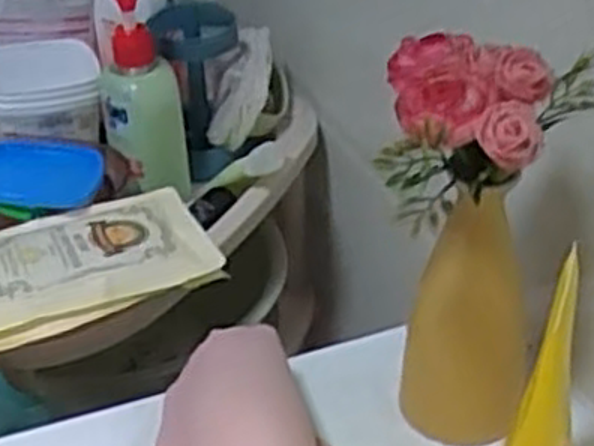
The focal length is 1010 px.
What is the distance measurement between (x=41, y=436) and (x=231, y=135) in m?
0.333

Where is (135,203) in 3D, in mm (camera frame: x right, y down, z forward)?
(-117, -14, 733)

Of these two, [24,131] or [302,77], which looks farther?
[302,77]

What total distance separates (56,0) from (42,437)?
41.7 cm

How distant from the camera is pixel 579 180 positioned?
1.910ft

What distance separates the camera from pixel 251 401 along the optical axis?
0.525m

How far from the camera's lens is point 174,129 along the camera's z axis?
82.4 centimetres

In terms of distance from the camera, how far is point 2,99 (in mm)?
810

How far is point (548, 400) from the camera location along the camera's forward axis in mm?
505

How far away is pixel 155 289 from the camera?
656 millimetres

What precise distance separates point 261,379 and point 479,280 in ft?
0.432

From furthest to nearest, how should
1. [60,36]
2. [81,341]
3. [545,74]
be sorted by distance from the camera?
1. [60,36]
2. [81,341]
3. [545,74]

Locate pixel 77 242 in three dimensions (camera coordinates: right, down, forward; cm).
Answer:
(-14.9, 1.3, 68.9)

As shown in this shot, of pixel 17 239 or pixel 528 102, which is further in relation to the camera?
pixel 17 239

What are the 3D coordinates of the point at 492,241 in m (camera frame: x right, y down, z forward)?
(0.104, 0.010, 0.536)

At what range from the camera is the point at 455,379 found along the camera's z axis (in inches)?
24.19

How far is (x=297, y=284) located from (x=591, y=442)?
0.447 m

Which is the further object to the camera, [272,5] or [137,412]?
[272,5]

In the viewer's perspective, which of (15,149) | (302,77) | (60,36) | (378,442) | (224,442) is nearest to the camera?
(224,442)

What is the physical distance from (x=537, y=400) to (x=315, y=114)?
1.512 feet

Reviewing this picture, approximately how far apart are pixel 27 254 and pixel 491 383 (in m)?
0.311

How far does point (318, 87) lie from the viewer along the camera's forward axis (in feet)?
3.132

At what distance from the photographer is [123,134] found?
0.813 meters
